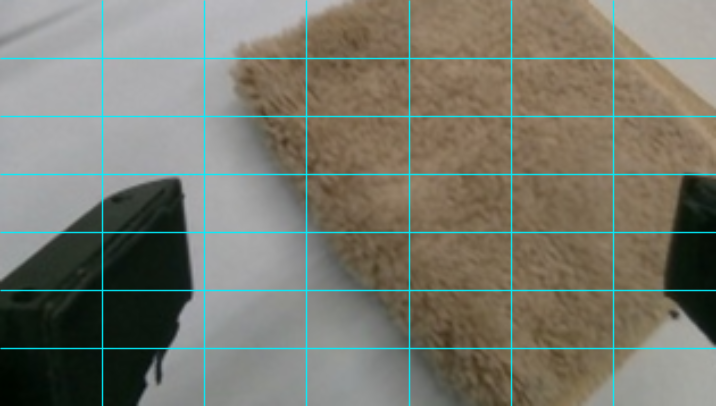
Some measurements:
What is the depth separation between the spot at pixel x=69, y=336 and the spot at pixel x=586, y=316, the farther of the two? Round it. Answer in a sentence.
The camera's distance to the spot at pixel x=586, y=316 is greater than its distance to the spot at pixel x=69, y=336 by 0.07 m.

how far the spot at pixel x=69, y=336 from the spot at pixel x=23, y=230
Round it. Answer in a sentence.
From the spot at pixel x=69, y=336 to the spot at pixel x=23, y=230 it is 0.10 m.

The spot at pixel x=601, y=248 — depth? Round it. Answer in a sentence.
The spot at pixel x=601, y=248 has a depth from the camera of 0.14 m.

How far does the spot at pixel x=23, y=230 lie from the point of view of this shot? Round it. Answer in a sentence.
The distance between the lens and the spot at pixel x=23, y=230 is 0.15 m.

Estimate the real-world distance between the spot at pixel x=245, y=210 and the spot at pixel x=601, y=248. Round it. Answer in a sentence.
The real-world distance between the spot at pixel x=245, y=210 and the spot at pixel x=601, y=248 is approximately 0.10 m.

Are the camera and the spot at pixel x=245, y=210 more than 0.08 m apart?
yes

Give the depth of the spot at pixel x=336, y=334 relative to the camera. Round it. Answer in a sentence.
From the viewpoint of this photo, the spot at pixel x=336, y=334 is 0.15 m away.

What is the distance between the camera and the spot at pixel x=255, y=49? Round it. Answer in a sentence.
The distance between the lens and the spot at pixel x=255, y=49 is 0.16 m.

